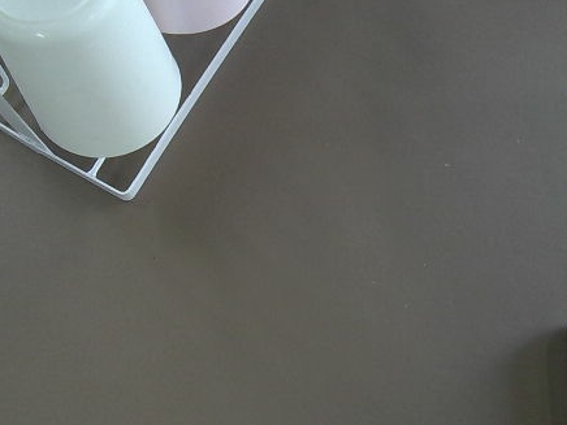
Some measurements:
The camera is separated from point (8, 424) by 34 cm.
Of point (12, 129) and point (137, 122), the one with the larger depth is point (12, 129).
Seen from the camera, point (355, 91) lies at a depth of 41 cm.
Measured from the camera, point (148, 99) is 28 cm away.
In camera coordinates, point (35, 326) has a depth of 36 cm.
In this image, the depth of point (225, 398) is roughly 35 cm.
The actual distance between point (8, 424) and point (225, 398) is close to 13 cm.
